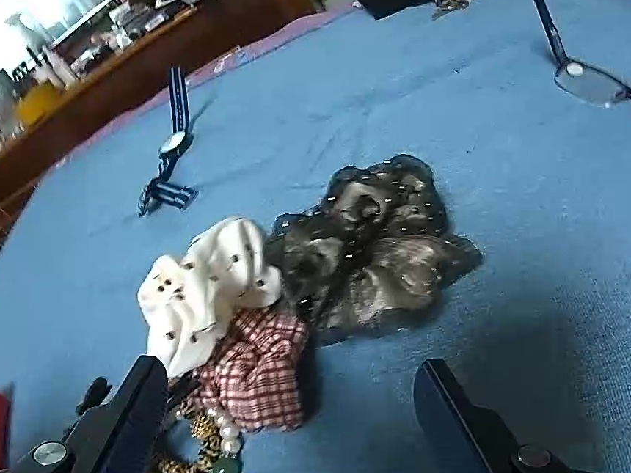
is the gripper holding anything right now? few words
No, fingers open, nothing gripped
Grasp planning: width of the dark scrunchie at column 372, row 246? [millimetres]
95
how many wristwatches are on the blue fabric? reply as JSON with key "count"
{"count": 1}
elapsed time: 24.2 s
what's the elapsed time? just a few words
24.2 s
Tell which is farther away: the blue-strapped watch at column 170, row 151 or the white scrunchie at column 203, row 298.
blue-strapped watch
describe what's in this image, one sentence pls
A wrist-camera view of a blue fabric surface with three scrunchies bunched together, a beaded item by the gripper, a striped-strap watch, part of a pair of glasses, and a cluttered wooden piece of furniture behind.
